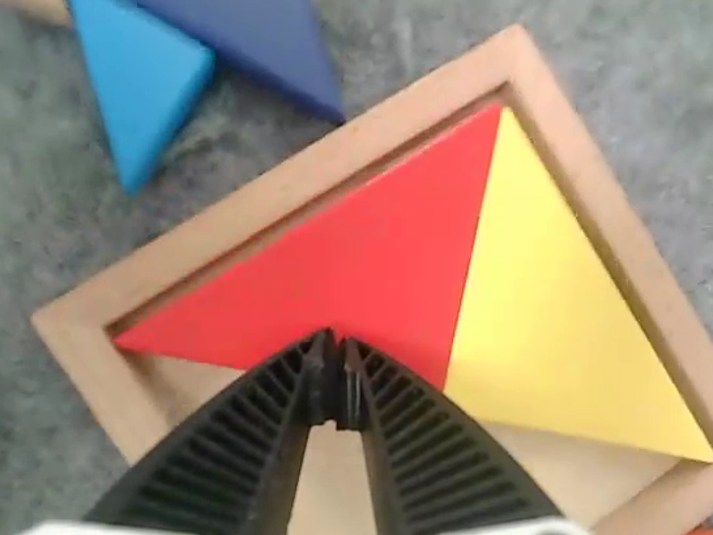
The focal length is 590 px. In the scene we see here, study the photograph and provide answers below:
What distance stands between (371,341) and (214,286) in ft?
0.115

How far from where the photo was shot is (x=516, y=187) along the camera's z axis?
13.0 centimetres

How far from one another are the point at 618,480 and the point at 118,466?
4.53 inches

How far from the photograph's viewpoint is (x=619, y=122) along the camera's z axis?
144mm

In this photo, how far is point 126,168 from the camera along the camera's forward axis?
0.119 m

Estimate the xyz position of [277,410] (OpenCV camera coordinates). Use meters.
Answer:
(-0.013, 0.024, 0.100)

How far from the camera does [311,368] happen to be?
11.0 centimetres

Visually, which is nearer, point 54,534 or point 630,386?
point 54,534

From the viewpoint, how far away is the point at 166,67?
12.1 cm

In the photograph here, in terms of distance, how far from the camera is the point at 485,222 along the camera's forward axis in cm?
13.0

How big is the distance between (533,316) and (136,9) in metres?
0.106

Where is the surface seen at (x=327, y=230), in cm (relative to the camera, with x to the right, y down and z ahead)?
(-0.6, -0.8, 12.6)

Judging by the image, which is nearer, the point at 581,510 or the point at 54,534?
the point at 54,534

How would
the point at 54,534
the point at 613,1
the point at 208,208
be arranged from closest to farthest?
the point at 54,534, the point at 208,208, the point at 613,1

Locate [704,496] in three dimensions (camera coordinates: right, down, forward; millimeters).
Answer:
(82, 54, 137)

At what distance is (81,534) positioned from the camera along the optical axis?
0.073 meters

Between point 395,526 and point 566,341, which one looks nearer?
point 395,526

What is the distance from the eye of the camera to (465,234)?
129 millimetres

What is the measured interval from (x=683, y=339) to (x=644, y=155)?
46 mm

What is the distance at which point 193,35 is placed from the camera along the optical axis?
0.122 meters

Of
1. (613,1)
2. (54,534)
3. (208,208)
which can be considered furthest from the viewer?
(613,1)

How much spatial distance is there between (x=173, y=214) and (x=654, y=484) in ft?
0.426

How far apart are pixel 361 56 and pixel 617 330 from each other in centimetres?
8.6
